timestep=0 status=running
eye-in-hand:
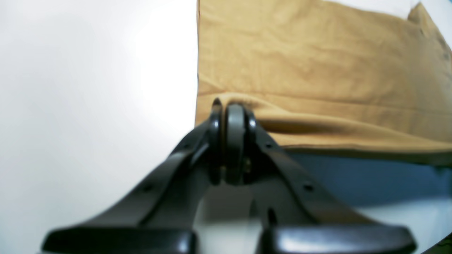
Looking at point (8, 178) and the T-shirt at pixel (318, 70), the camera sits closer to point (8, 178).
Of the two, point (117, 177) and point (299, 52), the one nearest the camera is point (117, 177).
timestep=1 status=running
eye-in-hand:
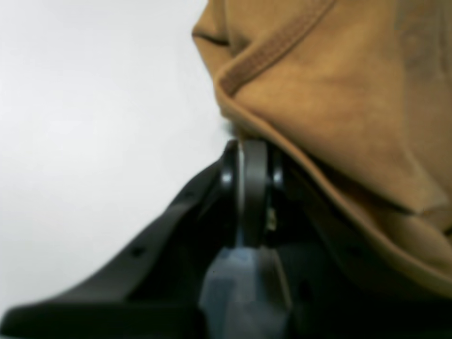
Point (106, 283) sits 5 cm from the camera.
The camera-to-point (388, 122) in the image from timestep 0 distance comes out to 24 cm.
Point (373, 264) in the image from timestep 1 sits 6 cm from the camera.
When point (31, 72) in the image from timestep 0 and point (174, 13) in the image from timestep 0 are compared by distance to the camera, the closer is point (31, 72) in the image from timestep 0.
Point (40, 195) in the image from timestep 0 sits 16 cm from the camera.
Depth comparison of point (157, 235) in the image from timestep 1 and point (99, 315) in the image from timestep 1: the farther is point (157, 235) in the image from timestep 1.
